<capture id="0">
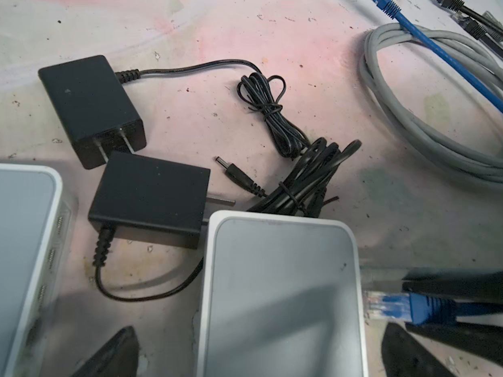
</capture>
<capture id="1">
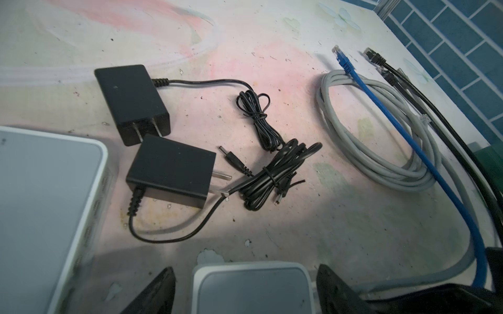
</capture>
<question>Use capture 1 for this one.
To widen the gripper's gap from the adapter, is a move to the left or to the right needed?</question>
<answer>right</answer>
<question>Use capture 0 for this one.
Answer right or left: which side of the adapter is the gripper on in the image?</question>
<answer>right</answer>
